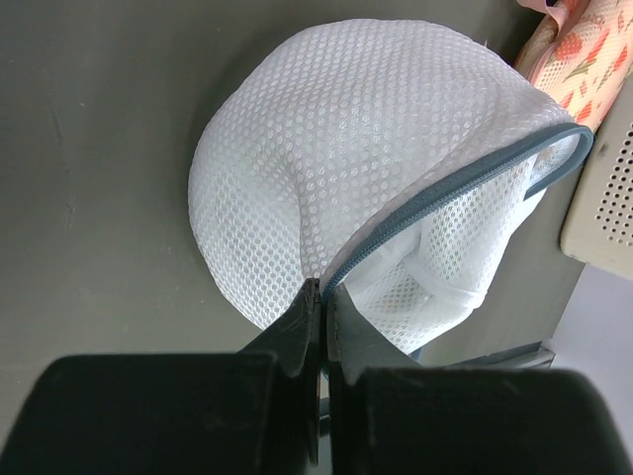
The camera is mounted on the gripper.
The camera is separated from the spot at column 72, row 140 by 15 cm.
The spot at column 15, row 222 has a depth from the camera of 15 cm.
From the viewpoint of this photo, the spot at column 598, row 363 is 69 cm away.
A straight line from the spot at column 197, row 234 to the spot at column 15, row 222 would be 7 cm long.
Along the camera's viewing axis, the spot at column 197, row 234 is 18 cm out.
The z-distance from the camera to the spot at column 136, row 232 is 18 cm.
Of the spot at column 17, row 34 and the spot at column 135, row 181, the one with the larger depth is the spot at column 135, row 181.
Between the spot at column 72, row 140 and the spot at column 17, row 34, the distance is 4 cm.
